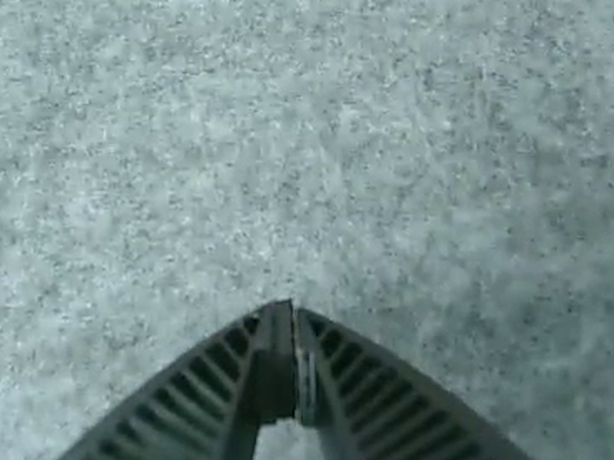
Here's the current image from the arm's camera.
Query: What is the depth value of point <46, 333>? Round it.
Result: 0.18 meters
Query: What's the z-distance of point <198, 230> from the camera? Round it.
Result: 0.18 meters
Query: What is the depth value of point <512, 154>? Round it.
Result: 0.18 meters
